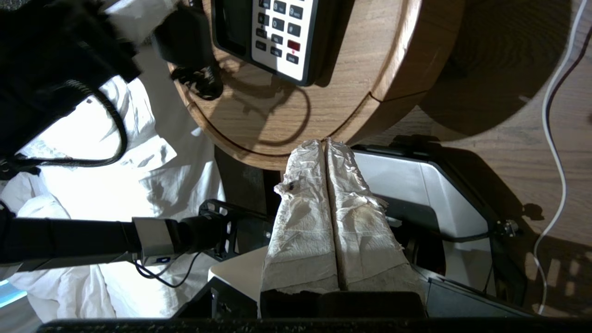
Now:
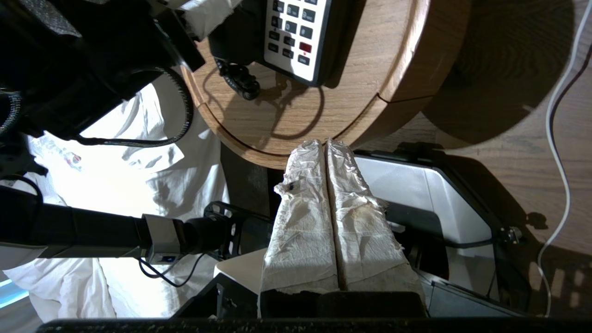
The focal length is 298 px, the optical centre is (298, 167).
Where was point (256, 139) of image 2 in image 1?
[248, 139]
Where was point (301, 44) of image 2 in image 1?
[289, 42]
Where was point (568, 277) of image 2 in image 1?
[563, 267]
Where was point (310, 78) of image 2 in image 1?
[299, 78]
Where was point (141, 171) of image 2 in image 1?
[134, 170]
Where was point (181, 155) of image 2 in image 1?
[174, 153]
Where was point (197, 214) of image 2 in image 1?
[193, 212]
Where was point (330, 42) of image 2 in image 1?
[319, 39]
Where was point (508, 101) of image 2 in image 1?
[505, 91]
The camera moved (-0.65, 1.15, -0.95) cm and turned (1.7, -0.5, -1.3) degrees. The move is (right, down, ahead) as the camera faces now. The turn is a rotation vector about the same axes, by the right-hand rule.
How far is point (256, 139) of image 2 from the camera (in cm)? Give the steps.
In image 1: (248, 139)
Lens distortion: small
Corrected for the turn = (248, 139) rotated by (-1.7, 0.5, 1.3) degrees = (251, 147)
Disparity in y = 147 - 139 = 8 px, too small to triangulate
Depth by eye ~ 42.9 cm
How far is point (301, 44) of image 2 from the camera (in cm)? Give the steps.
In image 1: (289, 42)
Lens distortion: small
Corrected for the turn = (289, 42) rotated by (-1.7, 0.5, 1.3) degrees = (294, 52)
Disparity in y = 52 - 44 = 8 px, too small to triangulate
Depth by eye ~ 29.5 cm
